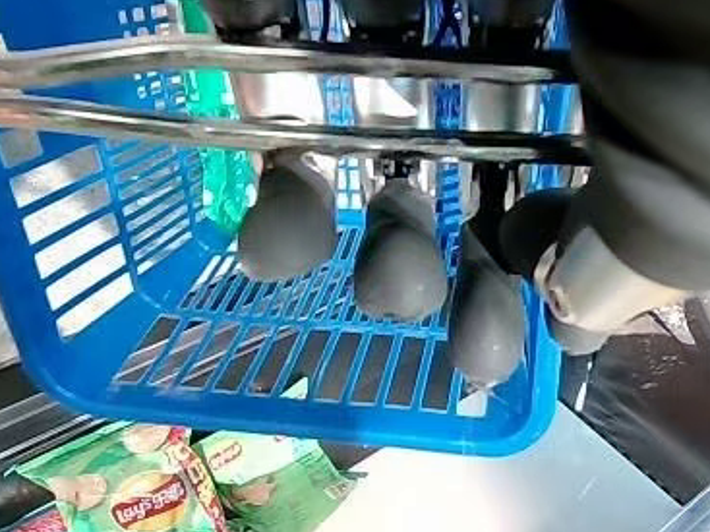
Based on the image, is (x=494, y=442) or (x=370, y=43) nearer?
(x=370, y=43)

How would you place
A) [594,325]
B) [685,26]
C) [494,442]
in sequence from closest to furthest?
[685,26]
[594,325]
[494,442]

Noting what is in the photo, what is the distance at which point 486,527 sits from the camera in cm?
78.1

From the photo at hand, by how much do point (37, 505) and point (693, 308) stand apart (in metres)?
0.913

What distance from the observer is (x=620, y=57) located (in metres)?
0.064

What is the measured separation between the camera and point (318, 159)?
0.131 meters

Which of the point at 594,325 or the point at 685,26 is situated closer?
the point at 685,26

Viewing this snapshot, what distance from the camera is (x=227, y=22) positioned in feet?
0.345

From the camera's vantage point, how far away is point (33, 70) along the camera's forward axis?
0.378 ft

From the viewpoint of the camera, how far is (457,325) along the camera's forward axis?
0.418 feet

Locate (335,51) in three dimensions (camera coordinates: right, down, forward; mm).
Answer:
(-3, -36, 108)

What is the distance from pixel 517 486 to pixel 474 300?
0.788 metres

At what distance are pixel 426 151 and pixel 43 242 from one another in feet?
0.826

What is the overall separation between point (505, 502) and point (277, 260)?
2.605ft

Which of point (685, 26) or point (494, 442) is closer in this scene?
point (685, 26)

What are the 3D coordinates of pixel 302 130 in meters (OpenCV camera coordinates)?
(-0.009, -0.025, 0.116)

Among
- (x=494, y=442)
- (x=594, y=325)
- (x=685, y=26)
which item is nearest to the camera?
(x=685, y=26)

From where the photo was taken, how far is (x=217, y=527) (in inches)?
24.87

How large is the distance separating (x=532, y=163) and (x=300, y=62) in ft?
0.157

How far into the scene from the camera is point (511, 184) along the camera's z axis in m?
0.133

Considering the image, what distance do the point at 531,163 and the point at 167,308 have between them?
0.316 m

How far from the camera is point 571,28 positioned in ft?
0.231

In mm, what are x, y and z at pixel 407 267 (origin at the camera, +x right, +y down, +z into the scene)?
(11, 1, 123)
